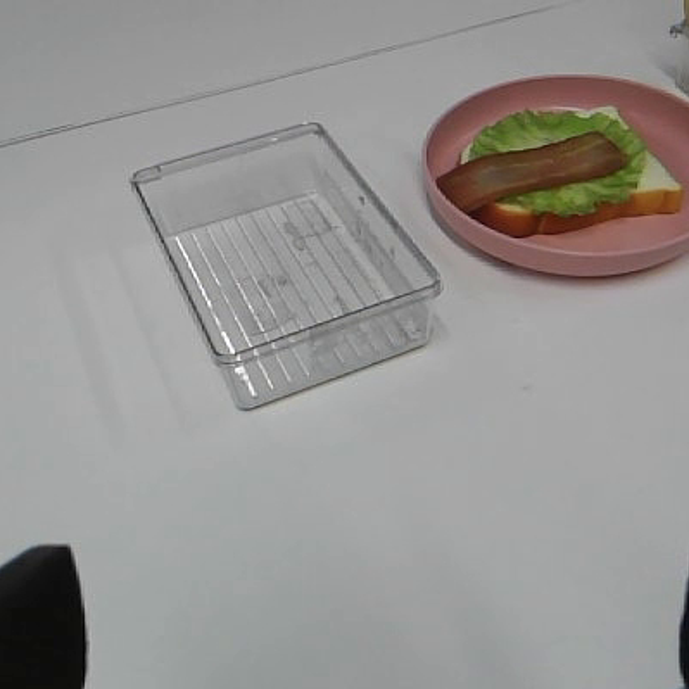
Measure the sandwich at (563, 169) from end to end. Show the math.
Actual size ≈ 15.2 cm
Edge pixels: (437, 180), (661, 162)
Size in the image = sqrt((661 - 437)^2 + (180 - 162)^2) = 225 px
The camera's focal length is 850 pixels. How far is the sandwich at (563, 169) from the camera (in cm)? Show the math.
Depth = focal length * actual size / size in the image = 850 * 15.2 / 225 = 57.4 cm
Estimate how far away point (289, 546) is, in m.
0.42
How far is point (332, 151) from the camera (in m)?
0.56
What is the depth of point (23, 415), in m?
0.48
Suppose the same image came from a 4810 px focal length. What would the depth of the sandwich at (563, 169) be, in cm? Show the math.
Depth = focal length * actual size / size in the image = 4810 * 15.2 / 225 = 324.9 cm
